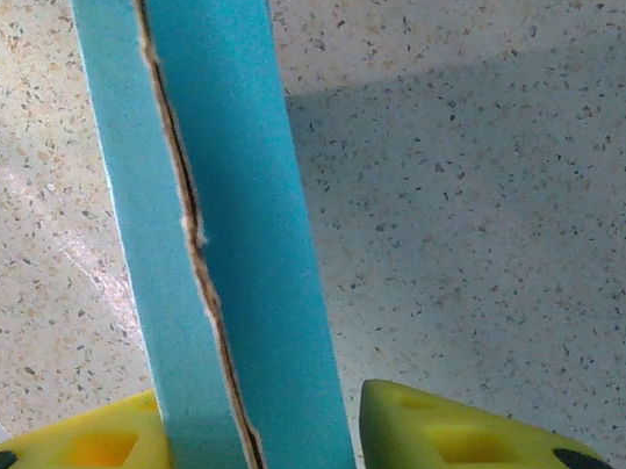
the thin blue paper box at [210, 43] distance from fingertips (meters): 0.07
